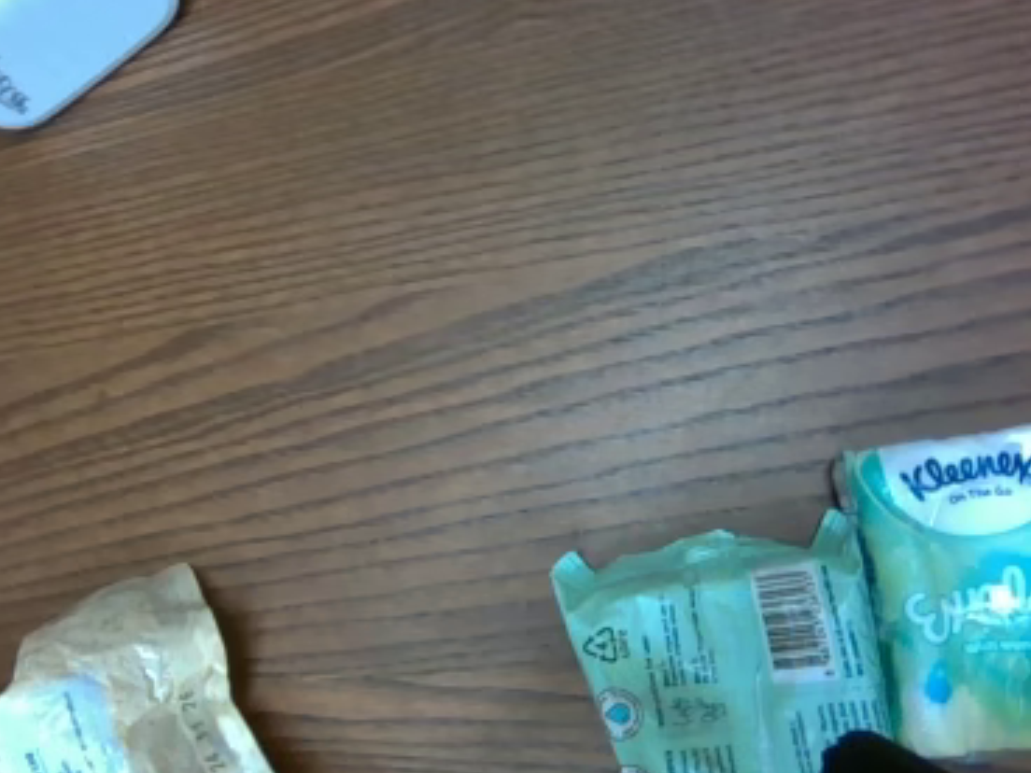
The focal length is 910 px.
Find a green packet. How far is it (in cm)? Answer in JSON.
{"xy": [718, 625], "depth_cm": 23.2}
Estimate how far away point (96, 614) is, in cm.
28.7
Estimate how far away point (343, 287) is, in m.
0.297
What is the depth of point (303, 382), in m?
0.298
